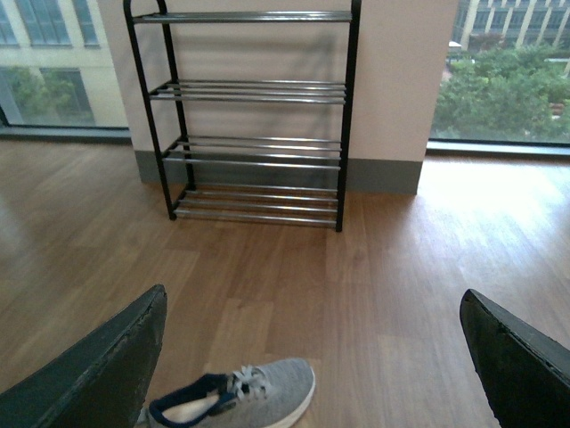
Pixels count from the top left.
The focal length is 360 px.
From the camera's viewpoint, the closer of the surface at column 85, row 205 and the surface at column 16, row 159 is the surface at column 85, row 205.
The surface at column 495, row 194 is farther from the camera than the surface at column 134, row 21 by 0.405 m.
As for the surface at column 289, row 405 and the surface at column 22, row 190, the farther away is the surface at column 22, row 190.
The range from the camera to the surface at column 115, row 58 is 1.074 m.
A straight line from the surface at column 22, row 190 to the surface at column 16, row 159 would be 0.320 m long.
